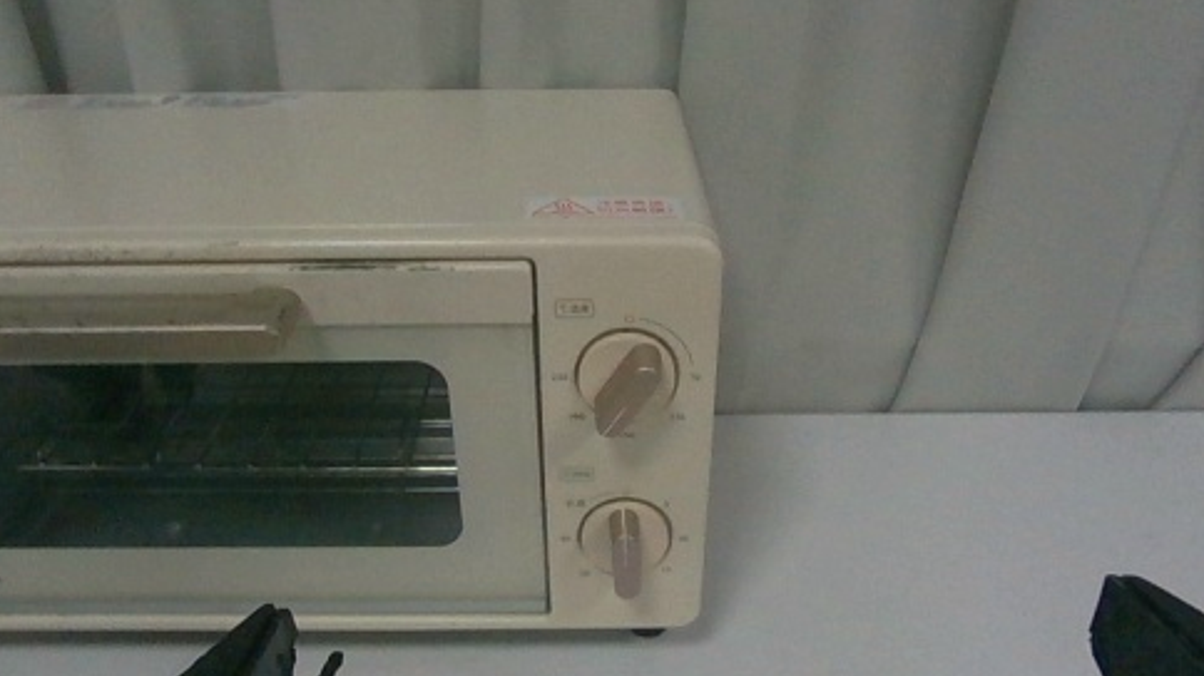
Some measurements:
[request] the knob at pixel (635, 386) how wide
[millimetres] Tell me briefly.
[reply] The knob at pixel (635, 386) has a width of 35 mm.
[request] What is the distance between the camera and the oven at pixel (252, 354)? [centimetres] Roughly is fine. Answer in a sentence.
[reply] The distance from the camera to the oven at pixel (252, 354) is 32 cm.
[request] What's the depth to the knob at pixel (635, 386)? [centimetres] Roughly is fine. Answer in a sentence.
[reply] The knob at pixel (635, 386) lies at roughly 35 cm from the camera.
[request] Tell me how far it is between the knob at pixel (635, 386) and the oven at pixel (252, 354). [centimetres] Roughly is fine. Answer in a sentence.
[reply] The knob at pixel (635, 386) and the oven at pixel (252, 354) sit about 13 cm from each other.
